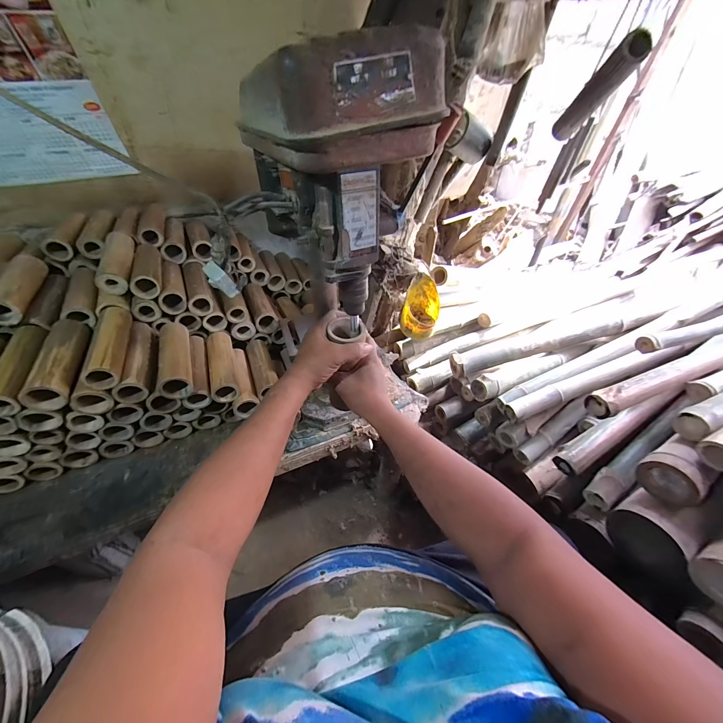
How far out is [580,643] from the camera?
23.5 cm

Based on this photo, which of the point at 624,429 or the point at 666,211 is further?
the point at 666,211

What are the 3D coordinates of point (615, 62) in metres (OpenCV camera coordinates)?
(0.345, -0.406, 0.418)

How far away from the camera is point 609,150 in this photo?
1.492 m

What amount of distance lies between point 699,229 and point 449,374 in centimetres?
149.0

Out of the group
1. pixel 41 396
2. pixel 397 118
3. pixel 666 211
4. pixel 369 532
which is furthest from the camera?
pixel 666 211

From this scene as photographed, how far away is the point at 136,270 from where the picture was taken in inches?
24.69

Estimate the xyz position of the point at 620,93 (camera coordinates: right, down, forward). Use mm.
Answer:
(1129, -1171, 1345)

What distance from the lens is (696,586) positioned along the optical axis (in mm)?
430

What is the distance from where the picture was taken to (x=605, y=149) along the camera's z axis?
1.518 meters

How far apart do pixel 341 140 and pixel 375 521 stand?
1076 millimetres

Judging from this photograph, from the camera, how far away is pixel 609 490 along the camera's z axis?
576 mm

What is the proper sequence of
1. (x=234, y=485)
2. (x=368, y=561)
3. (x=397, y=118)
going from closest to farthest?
1. (x=397, y=118)
2. (x=234, y=485)
3. (x=368, y=561)

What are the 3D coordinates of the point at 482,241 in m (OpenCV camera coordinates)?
(0.526, -0.520, 1.336)

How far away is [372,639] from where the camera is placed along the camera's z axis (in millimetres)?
283

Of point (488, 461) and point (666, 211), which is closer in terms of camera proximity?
point (488, 461)

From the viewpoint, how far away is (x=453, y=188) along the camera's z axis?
124.0 cm

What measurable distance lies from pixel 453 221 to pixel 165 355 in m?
1.284

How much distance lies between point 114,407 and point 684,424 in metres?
0.970

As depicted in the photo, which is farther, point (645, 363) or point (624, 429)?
point (645, 363)

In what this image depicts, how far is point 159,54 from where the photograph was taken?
1.978ft

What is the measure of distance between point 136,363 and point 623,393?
88.1 cm

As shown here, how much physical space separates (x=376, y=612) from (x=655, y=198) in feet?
6.989
